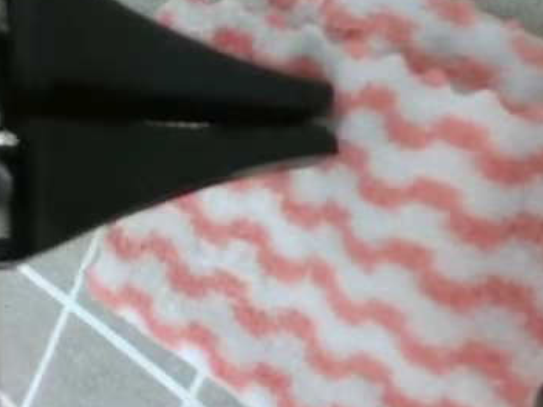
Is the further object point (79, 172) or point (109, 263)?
point (109, 263)

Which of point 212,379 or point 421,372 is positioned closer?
point 421,372

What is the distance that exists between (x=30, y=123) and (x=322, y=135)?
0.060 metres

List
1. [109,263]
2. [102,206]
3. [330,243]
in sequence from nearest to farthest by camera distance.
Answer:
[102,206] < [330,243] < [109,263]

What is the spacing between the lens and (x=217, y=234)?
0.716 feet

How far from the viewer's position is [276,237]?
0.683ft

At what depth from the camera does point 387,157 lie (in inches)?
7.59

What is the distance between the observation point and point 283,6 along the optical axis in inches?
8.84

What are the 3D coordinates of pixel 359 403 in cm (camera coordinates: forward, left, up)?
(19.2, -1.8, -4.1)

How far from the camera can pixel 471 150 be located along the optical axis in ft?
0.597

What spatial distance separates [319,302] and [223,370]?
0.031 meters

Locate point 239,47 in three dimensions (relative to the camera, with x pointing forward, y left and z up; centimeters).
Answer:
(22.2, 0.8, 3.6)

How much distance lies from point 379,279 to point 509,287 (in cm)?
2.7

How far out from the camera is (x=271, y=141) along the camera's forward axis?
0.191 m

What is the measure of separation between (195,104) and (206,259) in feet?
0.156

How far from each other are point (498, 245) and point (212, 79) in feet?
0.208

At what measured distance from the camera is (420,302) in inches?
7.26

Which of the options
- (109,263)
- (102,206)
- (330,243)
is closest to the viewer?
(102,206)

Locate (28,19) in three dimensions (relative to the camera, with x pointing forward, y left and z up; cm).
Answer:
(17.0, 4.4, 3.3)

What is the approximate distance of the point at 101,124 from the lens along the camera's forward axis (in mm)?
177

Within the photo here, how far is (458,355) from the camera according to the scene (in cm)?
17.8

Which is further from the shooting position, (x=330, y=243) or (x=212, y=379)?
(x=212, y=379)
